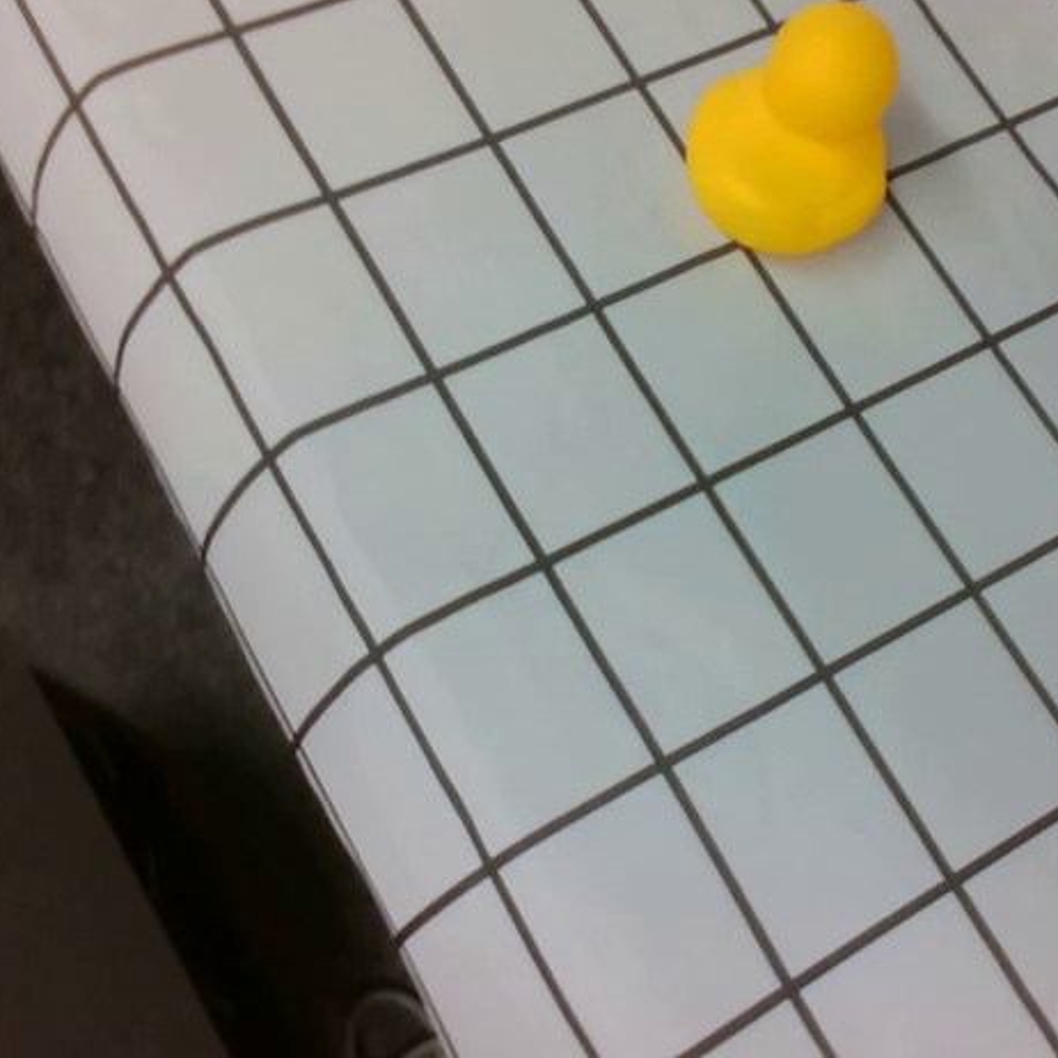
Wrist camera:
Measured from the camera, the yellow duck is 30.6 cm away.
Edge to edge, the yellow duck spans 4.4 cm.
